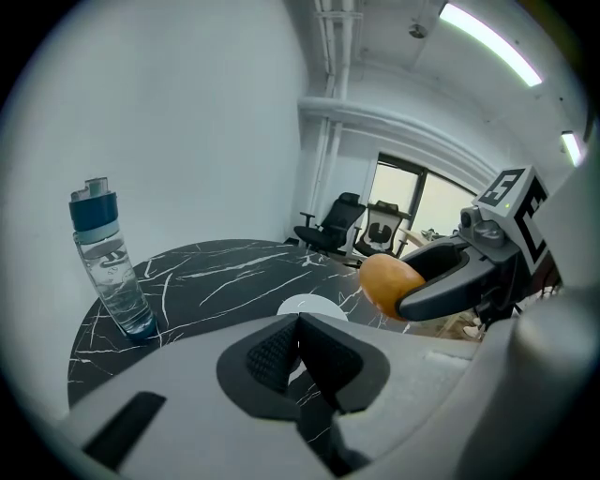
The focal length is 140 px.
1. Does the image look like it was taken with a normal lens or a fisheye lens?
It looks like a fisheye lens, with curved lines and dark corners.
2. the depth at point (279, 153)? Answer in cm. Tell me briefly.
It's about 127.9 cm away.
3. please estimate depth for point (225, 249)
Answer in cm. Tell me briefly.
The camera is 49.7 cm from point (225, 249).
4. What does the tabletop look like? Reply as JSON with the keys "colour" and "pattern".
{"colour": "black", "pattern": "white marble-like veins"}
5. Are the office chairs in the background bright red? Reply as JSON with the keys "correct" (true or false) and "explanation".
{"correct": false, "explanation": "The office chairs in the background are mostly black, not bright red."}
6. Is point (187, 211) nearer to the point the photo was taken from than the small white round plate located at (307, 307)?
No.
